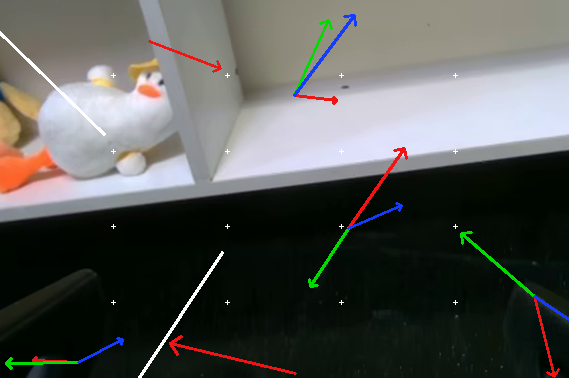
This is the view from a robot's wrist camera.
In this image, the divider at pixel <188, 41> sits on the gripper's left.
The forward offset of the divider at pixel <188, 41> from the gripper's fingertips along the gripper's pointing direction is 9.1 inches.
